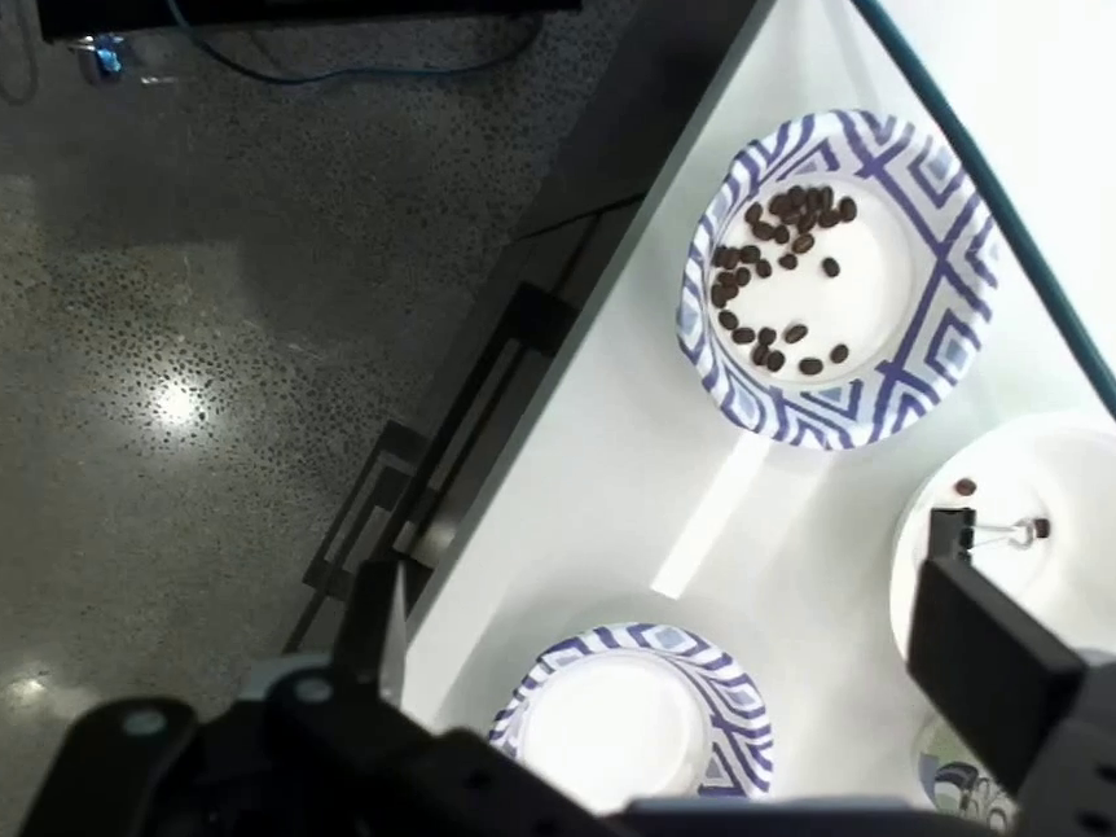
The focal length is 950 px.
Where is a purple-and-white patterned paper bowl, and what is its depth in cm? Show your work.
Pixel: (901, 306)
Edges: (809, 445), (872, 116)
Size in the image = √((872 − 809)² + (445 − 116)²) = 335 px
Physical size ≈ 15.1 cm
Distance = focal length × physical size ÷ size in the image = 950 × 15.1 ÷ 335 = 42.8 cm
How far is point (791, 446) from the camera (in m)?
0.449
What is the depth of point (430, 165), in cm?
127.2
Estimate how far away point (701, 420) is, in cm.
47.4
